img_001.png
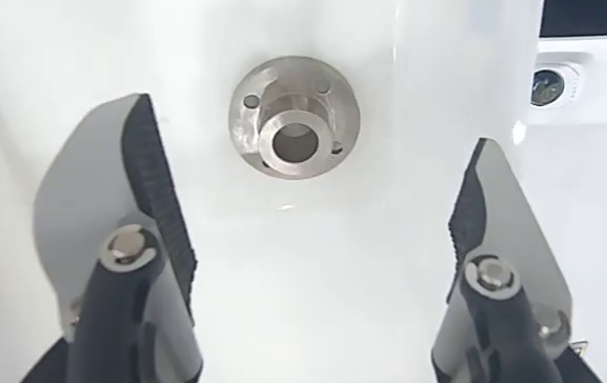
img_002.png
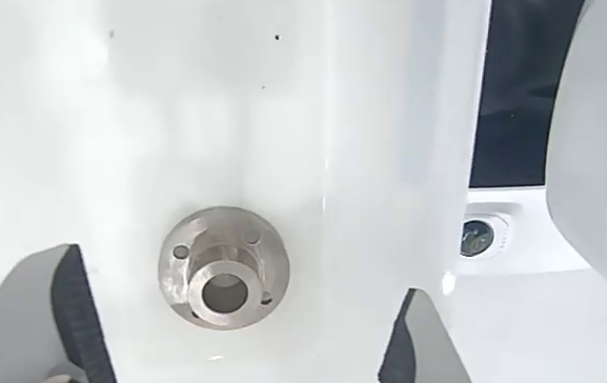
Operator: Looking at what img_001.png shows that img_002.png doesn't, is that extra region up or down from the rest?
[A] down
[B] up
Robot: A
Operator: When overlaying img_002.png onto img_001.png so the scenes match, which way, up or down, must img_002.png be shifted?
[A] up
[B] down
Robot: A
